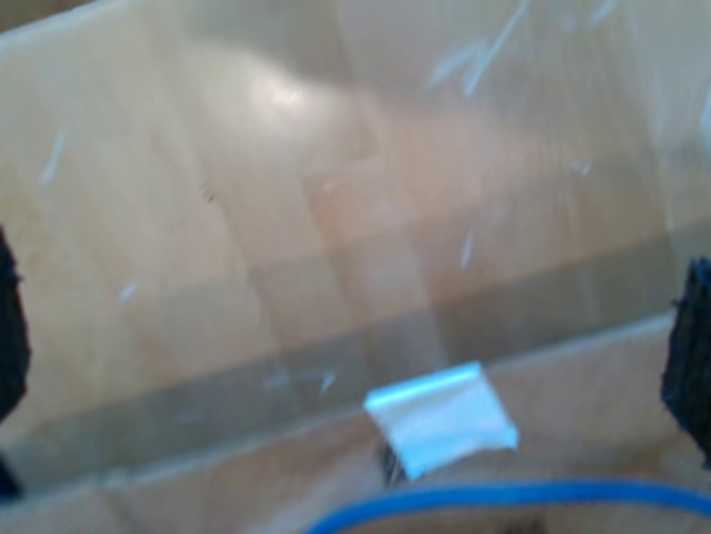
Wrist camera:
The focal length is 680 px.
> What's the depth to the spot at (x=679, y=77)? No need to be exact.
About 328 mm
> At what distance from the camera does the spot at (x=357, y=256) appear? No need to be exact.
About 354 mm
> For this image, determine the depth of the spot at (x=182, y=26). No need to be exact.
About 318 mm
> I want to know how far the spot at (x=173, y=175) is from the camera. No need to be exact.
About 340 mm
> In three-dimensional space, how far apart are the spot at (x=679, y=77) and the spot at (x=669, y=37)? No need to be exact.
About 20 mm
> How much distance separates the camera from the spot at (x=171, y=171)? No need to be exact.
About 339 mm
